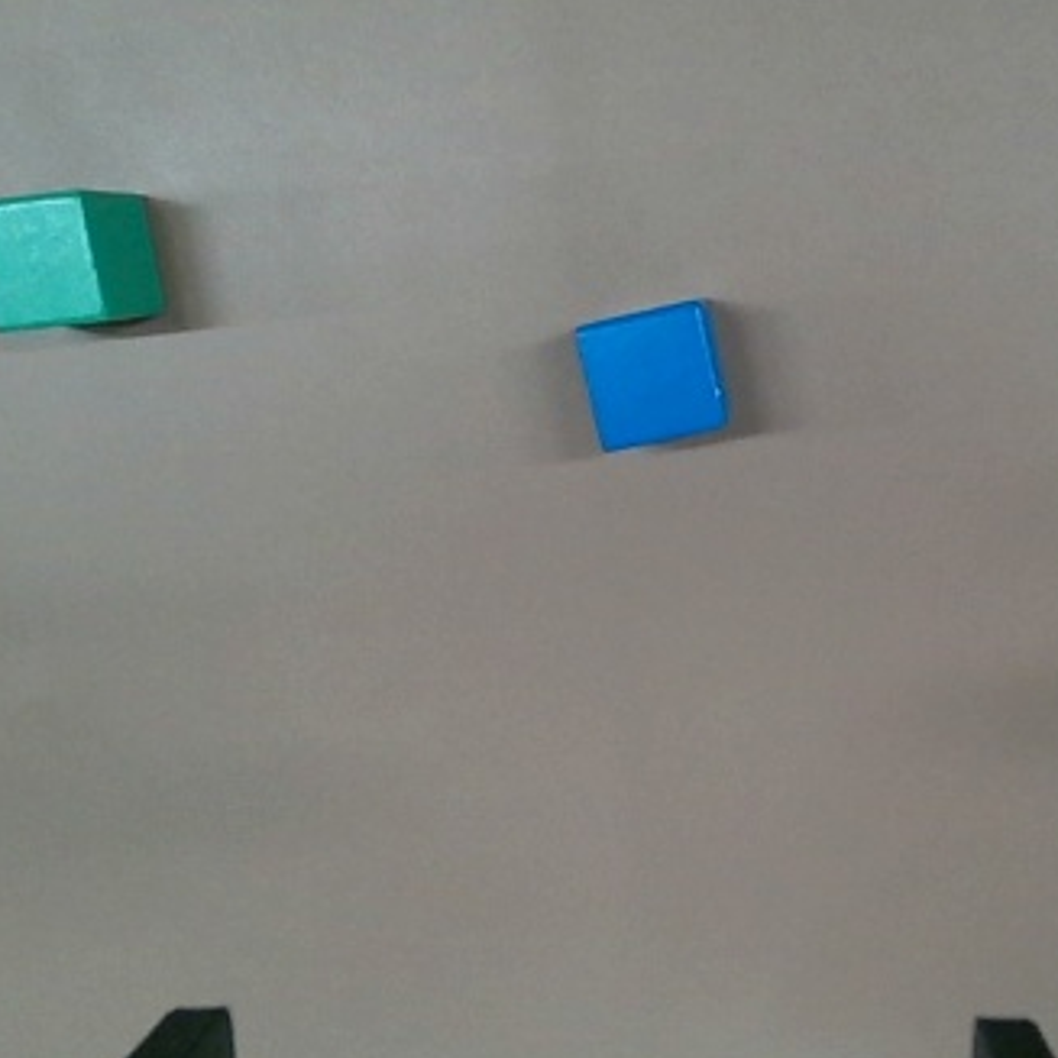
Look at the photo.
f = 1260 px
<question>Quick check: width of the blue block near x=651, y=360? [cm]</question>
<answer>5.1 centimeters</answer>
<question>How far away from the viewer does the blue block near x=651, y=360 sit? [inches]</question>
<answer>18.9 inches</answer>
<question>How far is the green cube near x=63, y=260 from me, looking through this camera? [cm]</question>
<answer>48.2 centimeters</answer>
